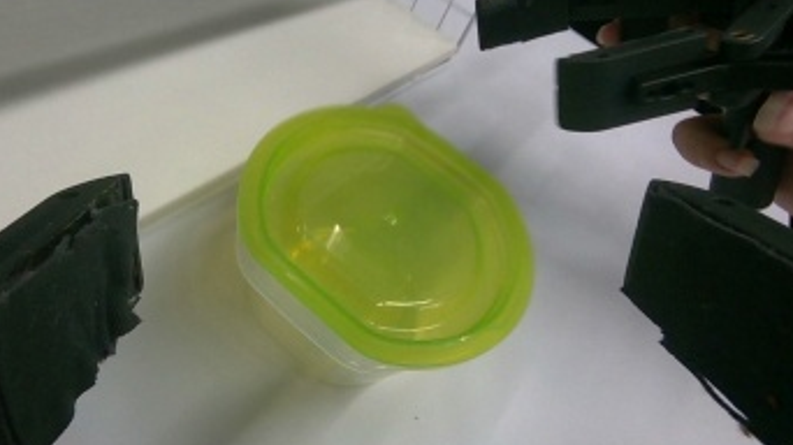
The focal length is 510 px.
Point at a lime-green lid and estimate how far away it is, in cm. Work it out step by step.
Location: (381, 228)
Edges: (274, 130), (502, 334)
Apparent size = sqrt((502 - 274)**2 + (334 - 130)**2) = 306 px
Actual size ~ 10.1 cm
Depth = focal length * actual size / apparent size = 510 * 10.1 / 306 = 16.8 cm
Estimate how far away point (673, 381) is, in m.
0.246
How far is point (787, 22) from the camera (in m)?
0.155
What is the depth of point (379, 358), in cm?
13.8
